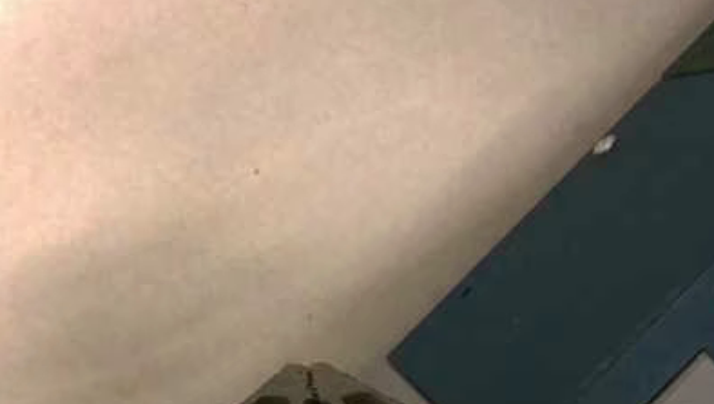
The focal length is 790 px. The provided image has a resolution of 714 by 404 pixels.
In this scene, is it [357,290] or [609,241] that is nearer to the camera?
[609,241]

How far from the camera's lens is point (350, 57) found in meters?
0.21

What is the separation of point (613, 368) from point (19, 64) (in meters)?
0.15

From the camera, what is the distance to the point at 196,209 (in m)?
0.20

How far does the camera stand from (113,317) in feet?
0.64

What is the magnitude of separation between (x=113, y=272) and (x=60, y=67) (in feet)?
0.17

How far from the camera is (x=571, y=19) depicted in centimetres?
21.9

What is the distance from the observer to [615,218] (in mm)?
172

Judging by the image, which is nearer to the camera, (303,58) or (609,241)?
(609,241)

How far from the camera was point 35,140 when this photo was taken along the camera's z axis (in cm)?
19.0

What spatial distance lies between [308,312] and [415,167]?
0.156 feet

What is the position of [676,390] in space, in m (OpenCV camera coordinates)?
(0.052, 0.031, 0.133)

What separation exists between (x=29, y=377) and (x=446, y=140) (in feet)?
0.41

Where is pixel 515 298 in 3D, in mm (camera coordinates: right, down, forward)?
(34, 21, 177)

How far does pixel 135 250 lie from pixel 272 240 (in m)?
0.04

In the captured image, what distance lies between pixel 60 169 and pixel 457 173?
103 mm

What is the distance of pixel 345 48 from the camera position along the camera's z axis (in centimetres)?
20.6

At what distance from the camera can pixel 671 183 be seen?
16.6cm

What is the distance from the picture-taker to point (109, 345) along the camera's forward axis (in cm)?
19.6

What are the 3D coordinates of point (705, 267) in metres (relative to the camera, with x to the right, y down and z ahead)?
(0.056, 0.011, 0.134)

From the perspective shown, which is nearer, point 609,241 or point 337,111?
point 609,241
